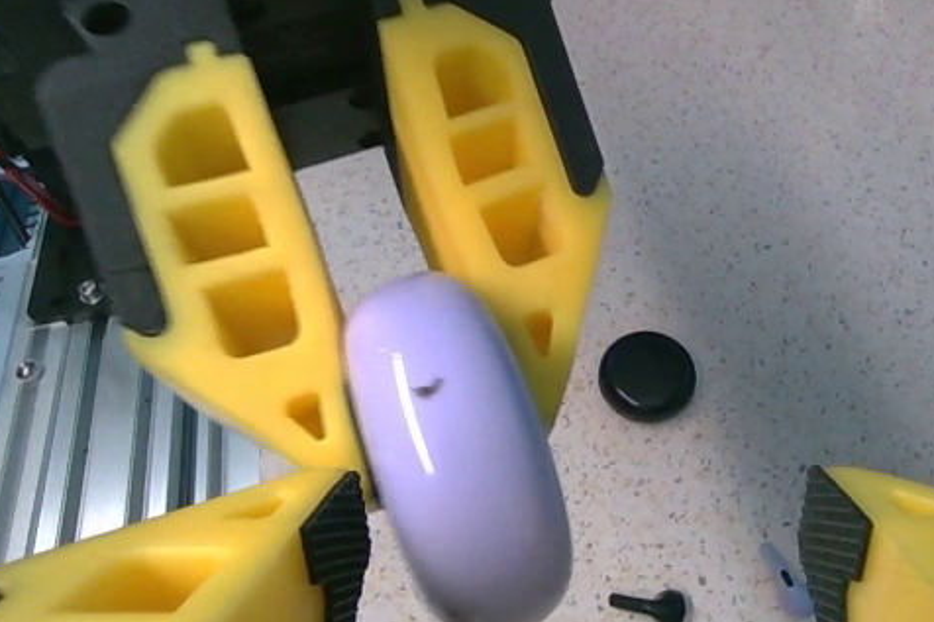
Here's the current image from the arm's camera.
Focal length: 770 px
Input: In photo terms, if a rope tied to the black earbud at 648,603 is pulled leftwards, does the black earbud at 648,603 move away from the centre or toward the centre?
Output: toward the centre
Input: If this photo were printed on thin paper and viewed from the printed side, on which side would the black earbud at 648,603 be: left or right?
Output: right
